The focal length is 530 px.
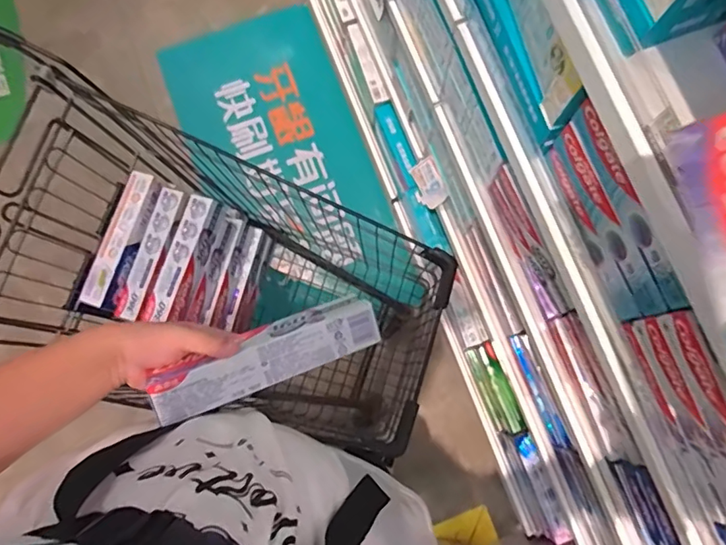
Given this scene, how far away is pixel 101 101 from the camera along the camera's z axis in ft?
2.59

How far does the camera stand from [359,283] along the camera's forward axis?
3.654 ft

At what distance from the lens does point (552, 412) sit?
39.60 inches

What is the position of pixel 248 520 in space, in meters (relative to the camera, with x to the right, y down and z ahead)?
(-0.078, 0.170, 0.359)

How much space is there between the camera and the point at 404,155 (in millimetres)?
1285

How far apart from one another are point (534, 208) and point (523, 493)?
0.85 meters

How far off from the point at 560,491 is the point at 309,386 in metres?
0.56

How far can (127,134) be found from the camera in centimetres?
85.9

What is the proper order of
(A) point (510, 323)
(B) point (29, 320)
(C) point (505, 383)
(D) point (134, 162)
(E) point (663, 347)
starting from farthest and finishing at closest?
(C) point (505, 383) > (A) point (510, 323) > (D) point (134, 162) > (B) point (29, 320) > (E) point (663, 347)

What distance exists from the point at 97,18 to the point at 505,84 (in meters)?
1.45

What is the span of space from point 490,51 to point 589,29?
222 millimetres

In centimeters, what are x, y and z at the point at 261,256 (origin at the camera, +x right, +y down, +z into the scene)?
(-20.1, -3.2, 104.2)

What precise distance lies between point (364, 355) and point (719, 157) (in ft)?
2.65

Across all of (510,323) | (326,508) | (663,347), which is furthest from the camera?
(510,323)

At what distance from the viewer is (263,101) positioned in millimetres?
1617

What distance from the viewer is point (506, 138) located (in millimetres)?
727

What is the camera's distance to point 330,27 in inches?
58.67

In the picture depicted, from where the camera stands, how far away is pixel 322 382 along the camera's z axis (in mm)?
1040

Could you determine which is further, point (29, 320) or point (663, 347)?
point (29, 320)

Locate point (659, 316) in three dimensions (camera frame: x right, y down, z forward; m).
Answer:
(0.309, 0.046, 0.547)

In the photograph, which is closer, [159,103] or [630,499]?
[630,499]

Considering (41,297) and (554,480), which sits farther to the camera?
(554,480)

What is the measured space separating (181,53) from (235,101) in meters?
0.21
